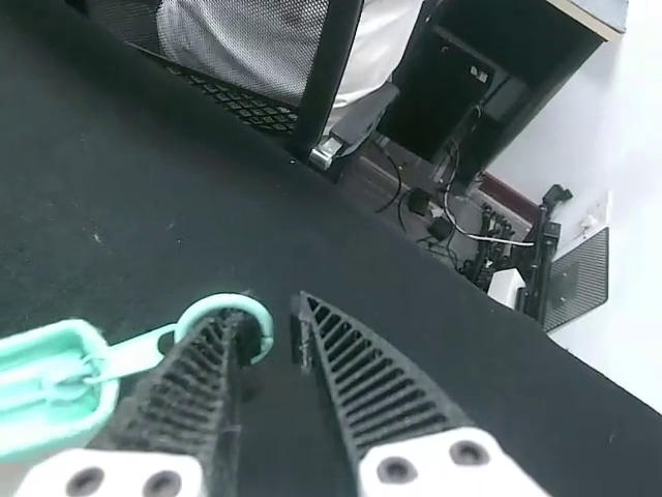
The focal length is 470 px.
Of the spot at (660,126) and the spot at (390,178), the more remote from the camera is the spot at (390,178).
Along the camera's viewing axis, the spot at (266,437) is 0.314m out.
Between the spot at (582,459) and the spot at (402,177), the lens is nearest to the spot at (582,459).
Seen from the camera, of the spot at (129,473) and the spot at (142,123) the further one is the spot at (142,123).
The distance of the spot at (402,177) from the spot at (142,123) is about 1.282m.
